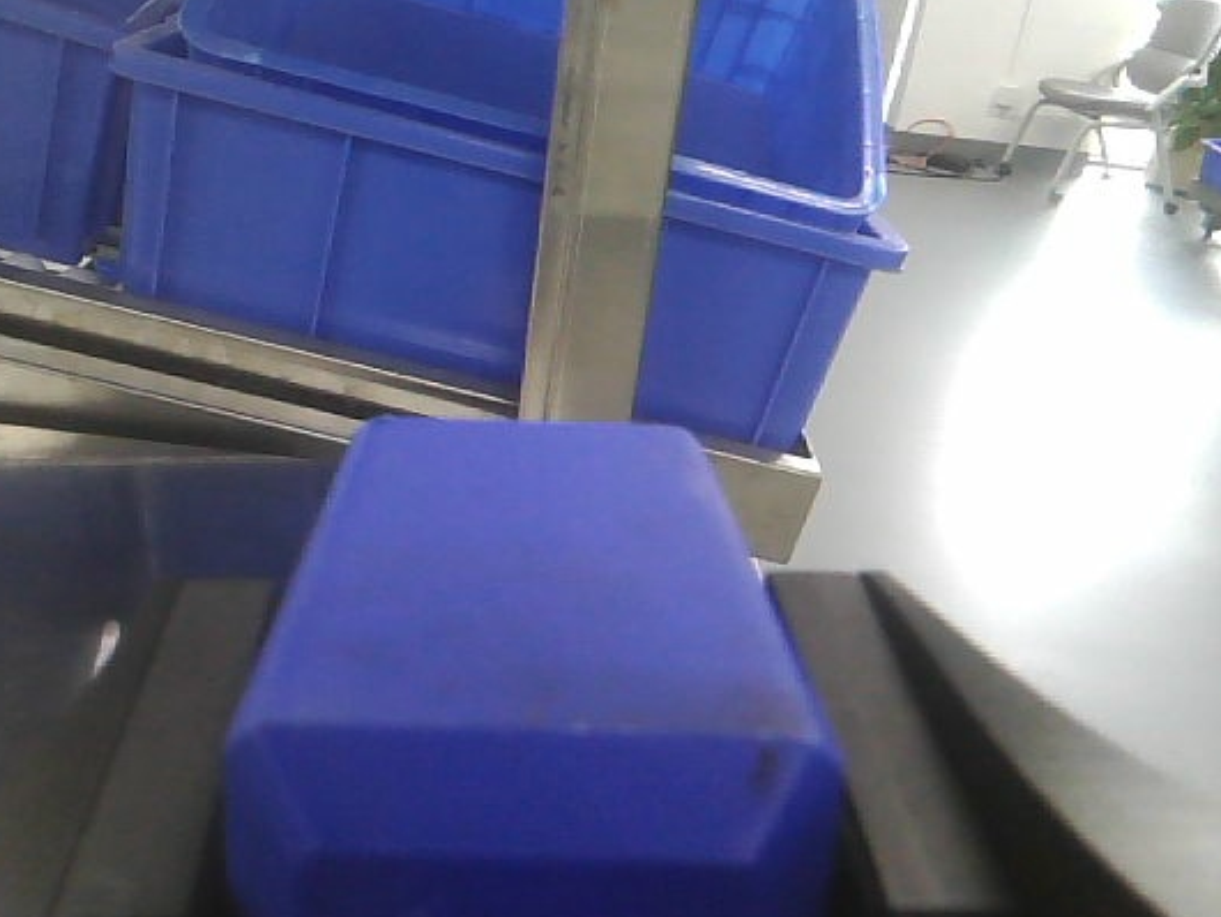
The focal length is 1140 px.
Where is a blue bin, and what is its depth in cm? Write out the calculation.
Location: (528, 713)
Endpoints: (254, 676), (802, 676)
Apparent span = 802 - 254 = 548 px
Physical span ≈ 3.8 cm
Distance from the camera = focal length · physical span / apparent span = 1140 · 3.8 / 548 = 7.9 cm
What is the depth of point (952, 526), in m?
2.129
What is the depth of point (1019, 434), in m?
2.528
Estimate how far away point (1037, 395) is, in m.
2.742
